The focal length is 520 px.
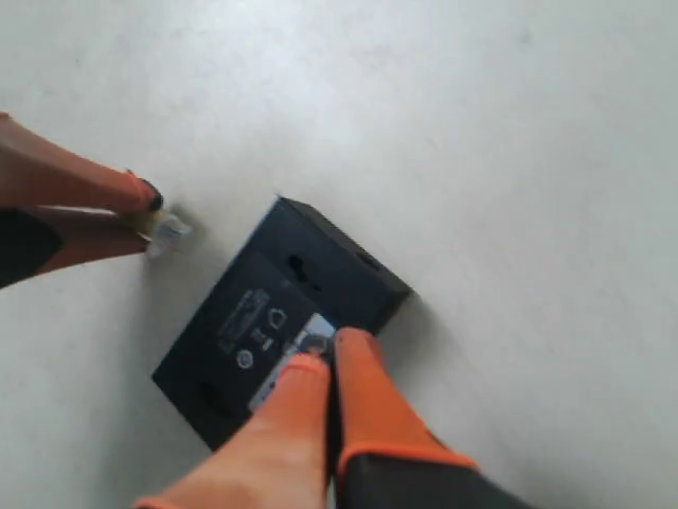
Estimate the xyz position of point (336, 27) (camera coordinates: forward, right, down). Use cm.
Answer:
(19.3, 0.0, -7.5)

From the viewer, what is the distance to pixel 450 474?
0.221ft

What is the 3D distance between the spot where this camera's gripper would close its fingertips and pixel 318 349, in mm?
17

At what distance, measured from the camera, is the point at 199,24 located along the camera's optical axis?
0.729 feet

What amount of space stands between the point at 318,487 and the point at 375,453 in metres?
0.012

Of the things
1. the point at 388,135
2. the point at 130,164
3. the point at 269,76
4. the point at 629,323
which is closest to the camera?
the point at 629,323

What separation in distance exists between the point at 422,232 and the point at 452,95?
1.80 inches

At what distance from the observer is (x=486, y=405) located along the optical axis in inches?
6.21

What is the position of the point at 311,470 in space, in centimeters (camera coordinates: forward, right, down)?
(6.7, -0.3, 3.0)

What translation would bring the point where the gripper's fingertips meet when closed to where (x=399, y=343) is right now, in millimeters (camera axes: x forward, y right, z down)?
(51, 21, 5)

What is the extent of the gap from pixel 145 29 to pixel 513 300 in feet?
0.637

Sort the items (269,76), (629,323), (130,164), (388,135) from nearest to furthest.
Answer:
1. (629,323)
2. (388,135)
3. (269,76)
4. (130,164)

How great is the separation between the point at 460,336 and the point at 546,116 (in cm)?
7.2

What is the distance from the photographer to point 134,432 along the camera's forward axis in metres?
0.217

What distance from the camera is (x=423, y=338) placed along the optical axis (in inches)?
6.60

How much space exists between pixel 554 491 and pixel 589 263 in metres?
0.065

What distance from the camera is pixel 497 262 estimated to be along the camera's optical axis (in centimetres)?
16.0

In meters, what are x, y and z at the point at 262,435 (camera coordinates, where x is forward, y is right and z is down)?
(0.075, -0.011, 0.029)

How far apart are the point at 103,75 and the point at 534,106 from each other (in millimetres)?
192

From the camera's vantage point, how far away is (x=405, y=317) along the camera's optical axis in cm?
17.1

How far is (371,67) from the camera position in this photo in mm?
185

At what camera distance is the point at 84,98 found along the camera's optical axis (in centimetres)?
24.9

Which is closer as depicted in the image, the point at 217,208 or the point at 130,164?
the point at 217,208

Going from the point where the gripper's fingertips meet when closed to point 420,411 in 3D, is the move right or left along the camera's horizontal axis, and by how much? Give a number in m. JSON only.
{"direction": "right", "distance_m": 0.027}

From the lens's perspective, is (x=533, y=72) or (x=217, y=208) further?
(x=217, y=208)

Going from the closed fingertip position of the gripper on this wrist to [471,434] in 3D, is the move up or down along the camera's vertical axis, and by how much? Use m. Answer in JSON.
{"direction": "down", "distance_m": 0.029}

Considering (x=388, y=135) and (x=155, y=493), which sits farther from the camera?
(x=155, y=493)
